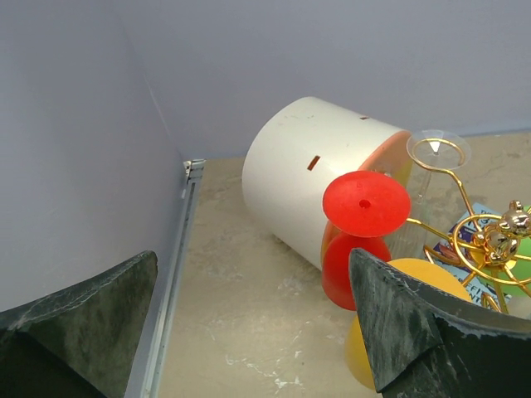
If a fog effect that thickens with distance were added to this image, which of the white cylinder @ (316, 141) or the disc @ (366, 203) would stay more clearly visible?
The disc.
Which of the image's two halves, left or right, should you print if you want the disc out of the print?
Left.
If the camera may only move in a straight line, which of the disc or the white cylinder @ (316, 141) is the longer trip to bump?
The white cylinder.
